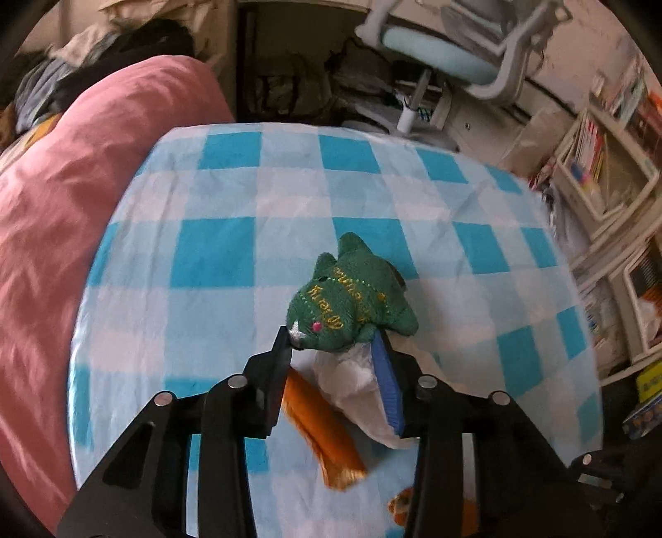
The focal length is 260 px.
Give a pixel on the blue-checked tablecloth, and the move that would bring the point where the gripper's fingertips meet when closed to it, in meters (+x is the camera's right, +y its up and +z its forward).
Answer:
(215, 253), offset (-0.074, 0.045, 0.023)

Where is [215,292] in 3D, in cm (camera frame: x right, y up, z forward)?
(-6.8, -1.4, 14.1)

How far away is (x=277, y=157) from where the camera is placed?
20.9 centimetres

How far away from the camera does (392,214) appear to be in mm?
200

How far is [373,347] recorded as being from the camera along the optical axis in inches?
4.10

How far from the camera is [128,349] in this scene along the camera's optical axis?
4.33 inches

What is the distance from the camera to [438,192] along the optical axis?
22.9cm

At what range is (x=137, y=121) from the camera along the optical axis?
0.620ft

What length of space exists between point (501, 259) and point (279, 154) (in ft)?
0.748

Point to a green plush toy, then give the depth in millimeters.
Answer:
(351, 302), 112 millimeters

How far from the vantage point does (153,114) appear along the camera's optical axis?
0.207 meters

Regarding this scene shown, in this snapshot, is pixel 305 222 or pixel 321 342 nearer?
pixel 321 342

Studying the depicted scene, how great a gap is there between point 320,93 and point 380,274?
3.667ft

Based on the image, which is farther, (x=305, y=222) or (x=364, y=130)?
(x=364, y=130)

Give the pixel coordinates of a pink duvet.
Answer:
[61,215]

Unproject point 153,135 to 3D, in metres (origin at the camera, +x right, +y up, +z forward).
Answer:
(-0.195, 0.148, 0.205)

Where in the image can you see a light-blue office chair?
(438,49)

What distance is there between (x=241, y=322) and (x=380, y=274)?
0.264 ft

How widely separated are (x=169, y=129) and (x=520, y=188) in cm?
47.1

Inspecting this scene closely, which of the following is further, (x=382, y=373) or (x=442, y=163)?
(x=442, y=163)

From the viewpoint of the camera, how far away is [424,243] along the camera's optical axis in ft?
0.629
